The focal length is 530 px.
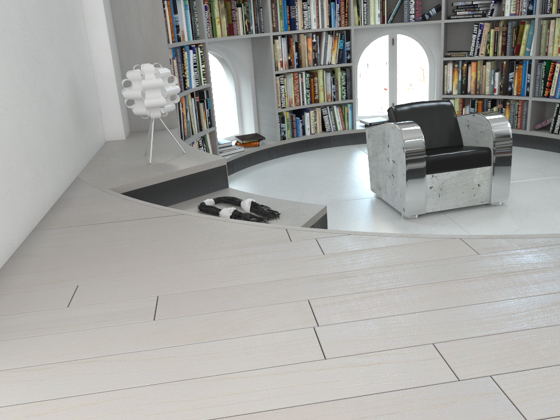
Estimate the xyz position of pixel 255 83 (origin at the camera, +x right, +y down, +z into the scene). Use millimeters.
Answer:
(-266, -1355, 5658)

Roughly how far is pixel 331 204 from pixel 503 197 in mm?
1260

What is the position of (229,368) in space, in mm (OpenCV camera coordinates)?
(-109, 342, 1157)

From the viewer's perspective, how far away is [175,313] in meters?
1.39

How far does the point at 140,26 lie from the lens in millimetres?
3646

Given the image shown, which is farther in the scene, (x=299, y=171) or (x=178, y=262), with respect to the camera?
(x=299, y=171)

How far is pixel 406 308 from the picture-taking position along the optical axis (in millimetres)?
1336

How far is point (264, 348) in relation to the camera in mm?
1218

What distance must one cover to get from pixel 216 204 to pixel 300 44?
3252 mm

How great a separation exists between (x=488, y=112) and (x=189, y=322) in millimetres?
3173

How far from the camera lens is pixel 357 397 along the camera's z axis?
104cm

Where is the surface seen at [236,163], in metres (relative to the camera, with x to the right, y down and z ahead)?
(-0.43, -0.45, 5.22)

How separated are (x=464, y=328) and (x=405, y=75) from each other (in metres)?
31.4

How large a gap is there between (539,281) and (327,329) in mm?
601

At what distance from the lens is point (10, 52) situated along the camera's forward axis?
2012 mm

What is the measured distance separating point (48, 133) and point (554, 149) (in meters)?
4.61

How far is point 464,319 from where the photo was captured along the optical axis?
1269 mm

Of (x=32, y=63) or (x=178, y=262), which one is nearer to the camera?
(x=178, y=262)

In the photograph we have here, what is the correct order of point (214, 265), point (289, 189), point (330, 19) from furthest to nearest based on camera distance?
point (330, 19) → point (289, 189) → point (214, 265)

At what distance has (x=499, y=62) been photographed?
557 cm

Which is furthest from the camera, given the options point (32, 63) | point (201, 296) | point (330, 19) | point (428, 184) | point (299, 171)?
point (330, 19)

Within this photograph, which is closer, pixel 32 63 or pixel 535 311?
pixel 535 311

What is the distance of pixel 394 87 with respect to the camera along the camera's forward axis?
6.20m
